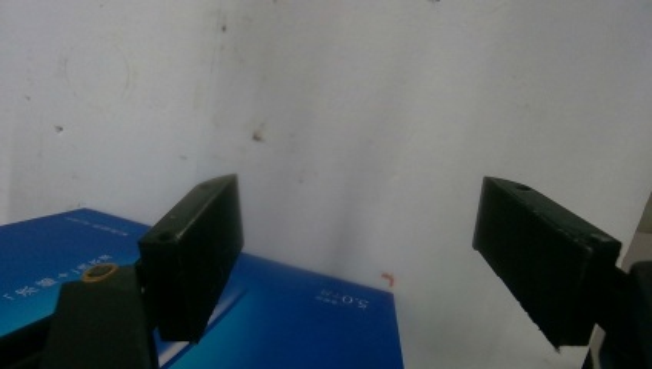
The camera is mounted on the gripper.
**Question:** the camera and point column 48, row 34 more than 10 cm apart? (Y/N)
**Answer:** Y

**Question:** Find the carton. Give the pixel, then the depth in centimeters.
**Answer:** column 308, row 315, 18.7 cm

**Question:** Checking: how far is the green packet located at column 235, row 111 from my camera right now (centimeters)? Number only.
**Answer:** can't see any green packet

